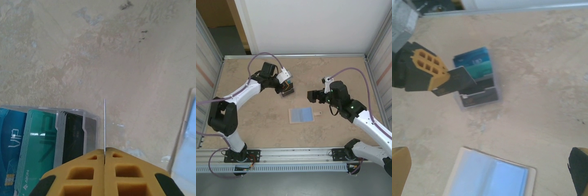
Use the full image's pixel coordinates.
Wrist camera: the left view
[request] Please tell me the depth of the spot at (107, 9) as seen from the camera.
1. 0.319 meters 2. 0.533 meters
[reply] 1
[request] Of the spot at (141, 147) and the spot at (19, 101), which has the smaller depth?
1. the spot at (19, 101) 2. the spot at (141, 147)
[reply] 2
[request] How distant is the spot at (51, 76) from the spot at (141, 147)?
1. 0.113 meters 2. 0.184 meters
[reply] 2
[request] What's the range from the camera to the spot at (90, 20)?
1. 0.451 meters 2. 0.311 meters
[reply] 2
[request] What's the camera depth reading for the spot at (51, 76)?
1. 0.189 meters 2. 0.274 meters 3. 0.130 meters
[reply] 2
